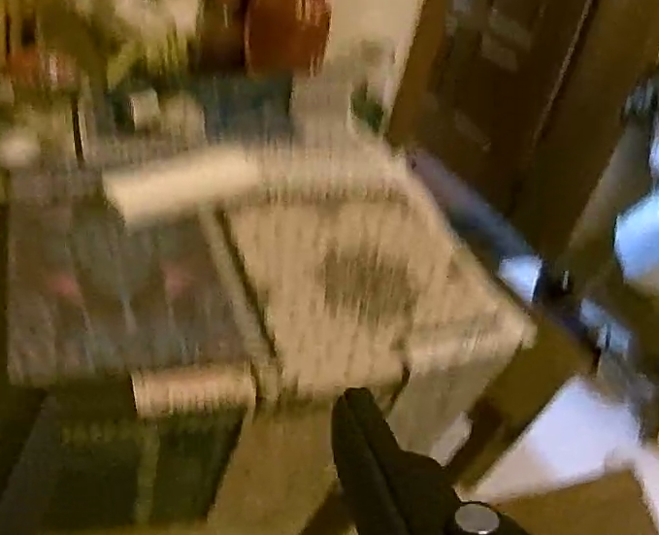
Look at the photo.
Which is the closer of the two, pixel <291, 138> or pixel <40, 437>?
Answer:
Pixel <40, 437> is the nearer one.
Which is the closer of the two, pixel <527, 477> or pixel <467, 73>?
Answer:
Pixel <527, 477> is the nearer one.
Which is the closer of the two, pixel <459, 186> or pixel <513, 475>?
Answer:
Pixel <513, 475> is the nearer one.
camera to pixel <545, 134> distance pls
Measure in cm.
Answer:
Its depth is about 185 centimeters.
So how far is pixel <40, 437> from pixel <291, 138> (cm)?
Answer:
About 61 centimeters.
